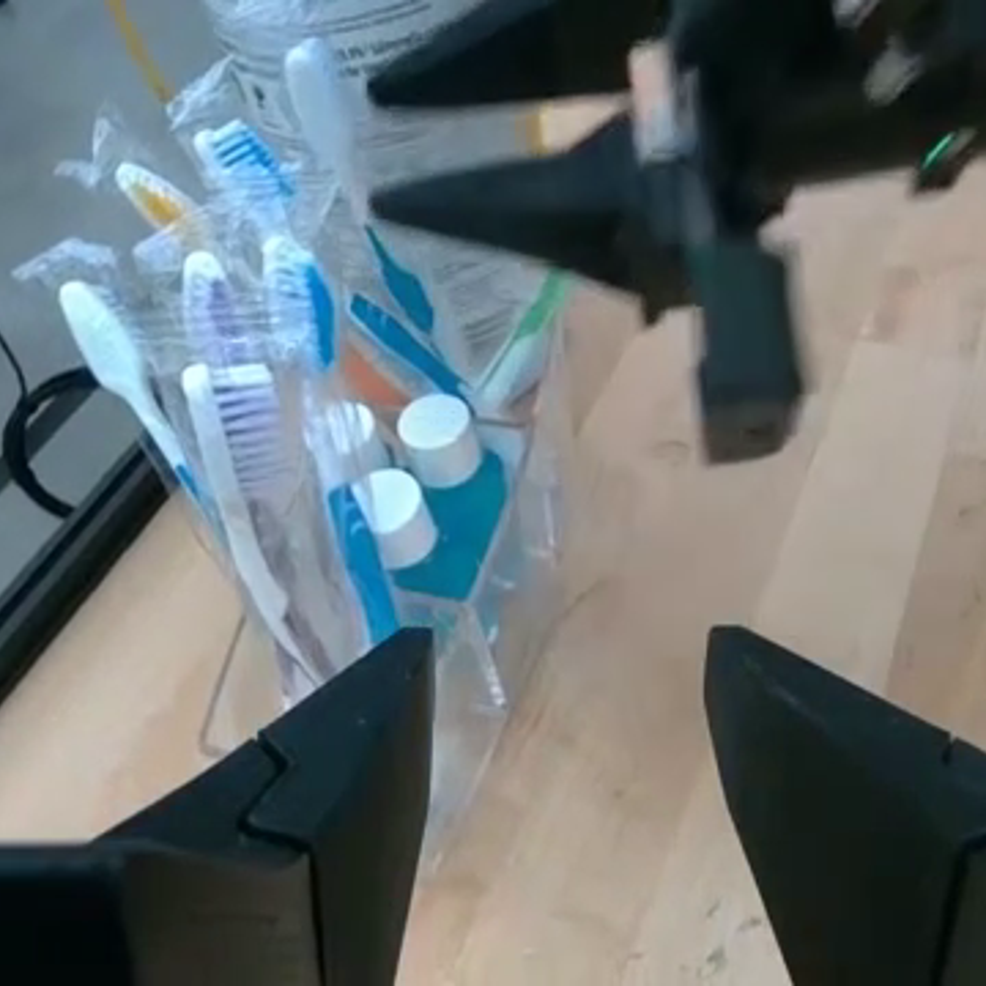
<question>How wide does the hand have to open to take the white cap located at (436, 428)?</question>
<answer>roughly 21 mm</answer>
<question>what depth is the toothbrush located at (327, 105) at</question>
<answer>roughly 256 mm</answer>
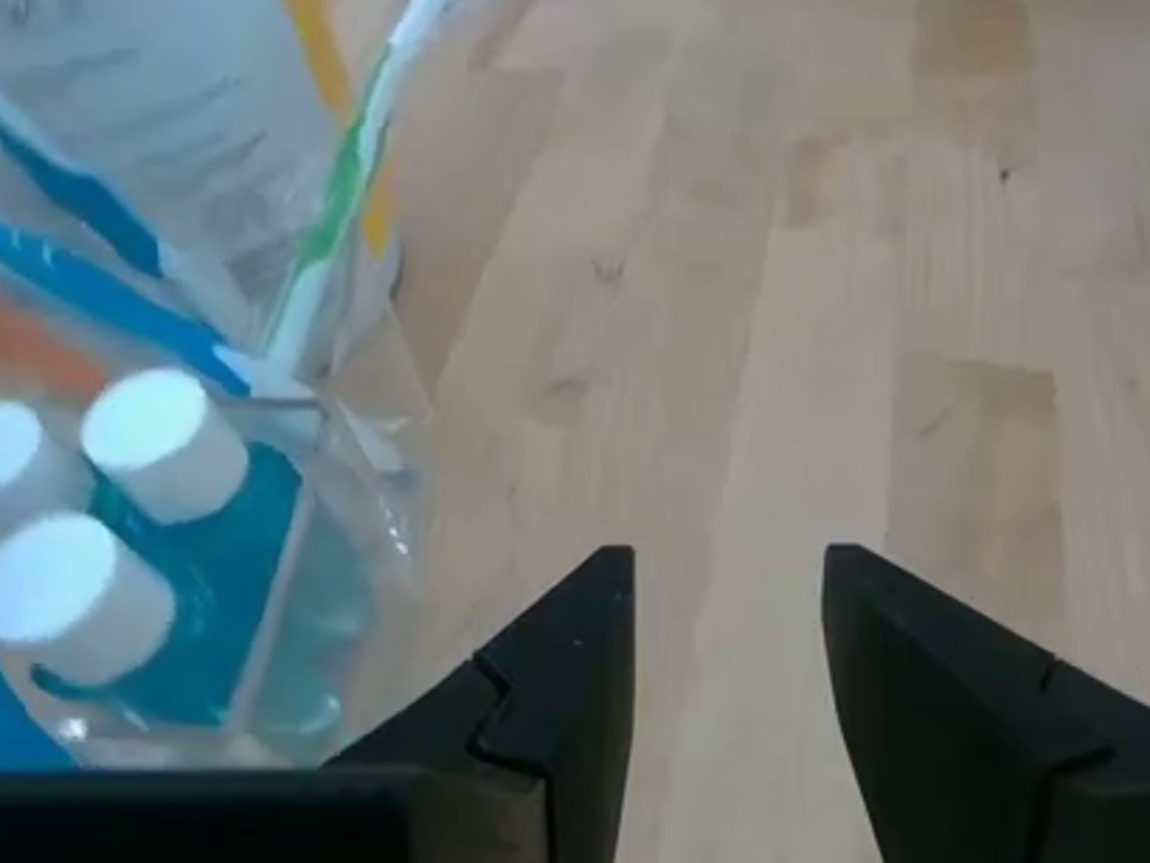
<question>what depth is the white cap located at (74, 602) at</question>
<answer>roughly 141 mm</answer>
